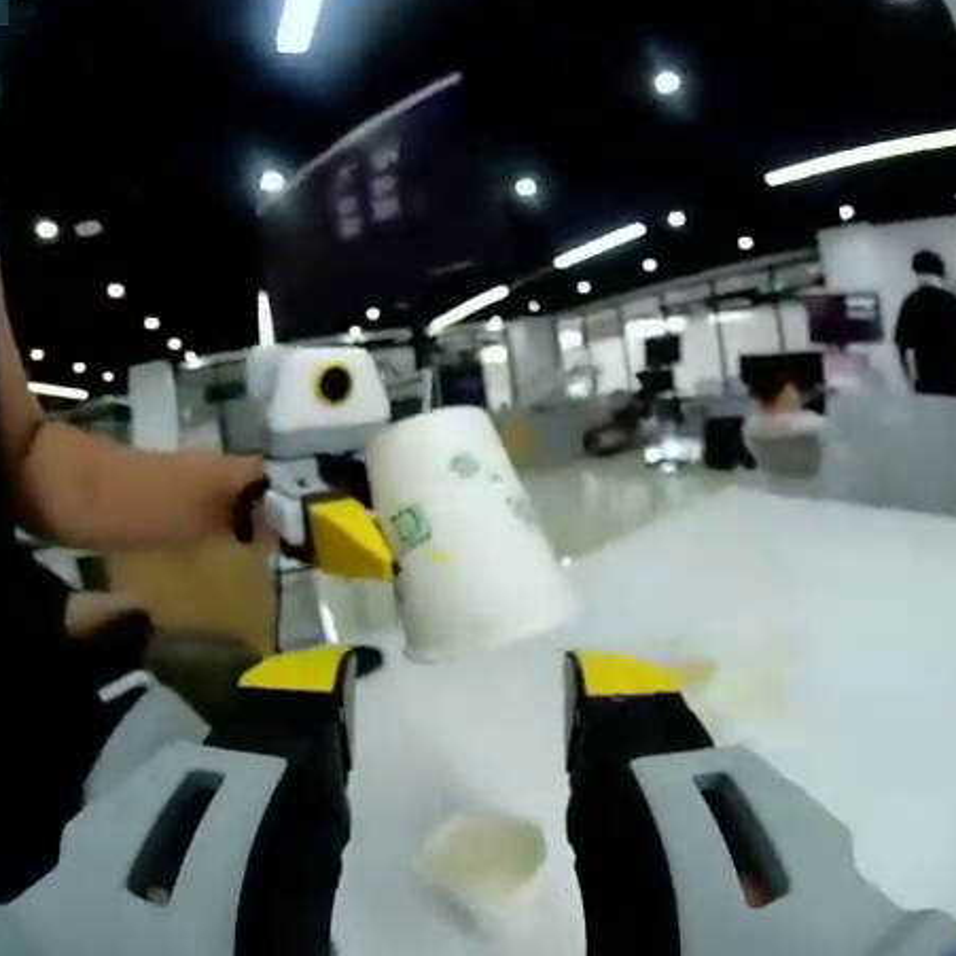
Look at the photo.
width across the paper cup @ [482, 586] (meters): 0.049
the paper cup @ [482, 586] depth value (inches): 5.5
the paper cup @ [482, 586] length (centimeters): 8.2
